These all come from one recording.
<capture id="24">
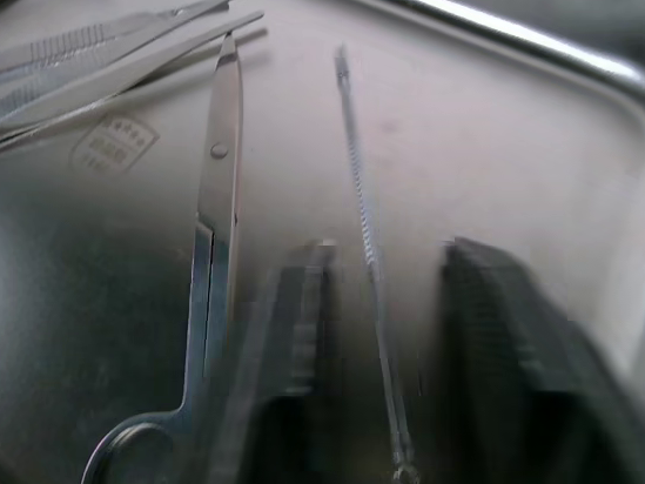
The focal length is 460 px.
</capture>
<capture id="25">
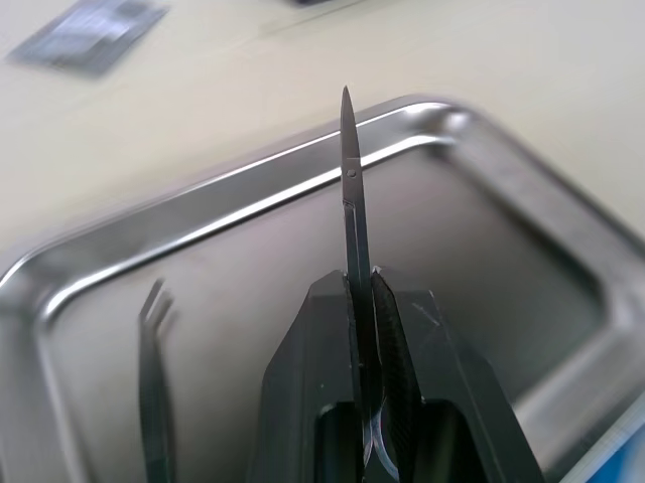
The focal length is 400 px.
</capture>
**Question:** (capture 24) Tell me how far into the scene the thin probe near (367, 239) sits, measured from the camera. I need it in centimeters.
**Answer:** 10.5 centimetres

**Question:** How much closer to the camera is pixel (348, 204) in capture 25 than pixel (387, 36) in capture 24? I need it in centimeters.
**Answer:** 3.5 centimetres

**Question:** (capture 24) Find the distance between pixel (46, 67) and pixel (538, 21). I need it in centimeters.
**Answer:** 14.8 centimetres

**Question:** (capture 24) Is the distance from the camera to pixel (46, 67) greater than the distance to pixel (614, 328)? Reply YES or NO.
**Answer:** YES

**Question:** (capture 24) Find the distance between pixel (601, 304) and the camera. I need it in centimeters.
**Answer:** 9.5 centimetres

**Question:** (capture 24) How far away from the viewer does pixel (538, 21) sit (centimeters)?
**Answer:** 12.6 centimetres

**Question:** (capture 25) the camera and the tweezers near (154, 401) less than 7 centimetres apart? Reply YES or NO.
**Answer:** NO

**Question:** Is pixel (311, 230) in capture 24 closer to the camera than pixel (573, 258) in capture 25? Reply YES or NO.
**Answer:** YES

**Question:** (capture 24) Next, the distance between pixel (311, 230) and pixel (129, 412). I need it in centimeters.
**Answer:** 5.3 centimetres

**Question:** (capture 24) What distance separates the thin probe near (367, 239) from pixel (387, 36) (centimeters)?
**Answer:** 7.1 centimetres

